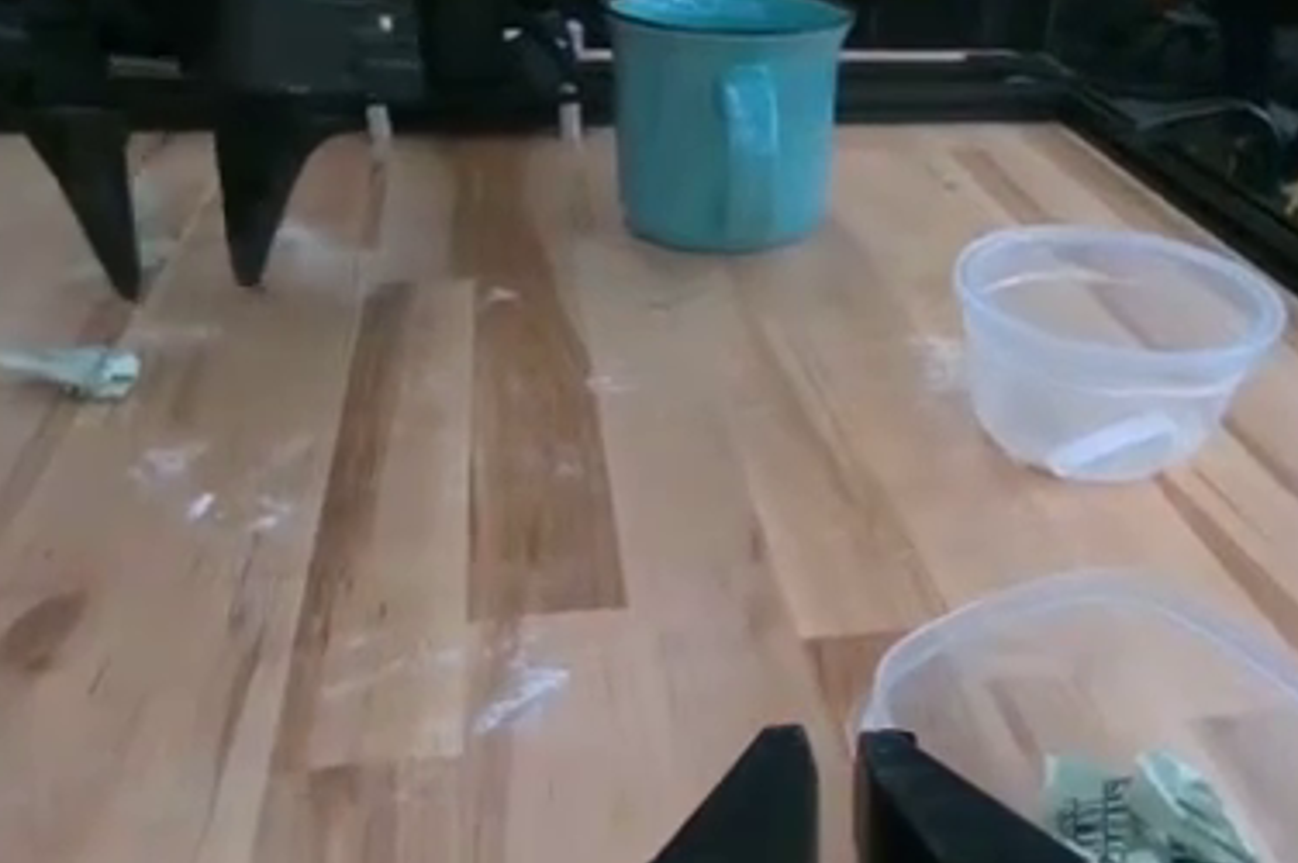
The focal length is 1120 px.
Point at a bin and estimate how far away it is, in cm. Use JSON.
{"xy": [1137, 785], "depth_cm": 22.2}
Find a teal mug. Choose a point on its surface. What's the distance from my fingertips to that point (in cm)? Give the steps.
Where the fingertips would meet: at (849, 772), depth ≈ 10.9 cm
Teal mug: at (723, 112), depth ≈ 46.6 cm
Forward = object depth - fingertip depth = 46.6 - 10.9 = 35.7 cm
Right of the fingertips ≈ -1.8 cm
Down from the fingertips ≈ -21.5 cm
Distance = sqrt(forward^2 + right^2 + down^2) = sqrt(35.7^2 + (-1.8)^2 + (-21.5)^2) = 41.7 cm
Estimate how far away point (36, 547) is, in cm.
31.9
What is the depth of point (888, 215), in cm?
56.6
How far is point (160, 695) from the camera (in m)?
0.274
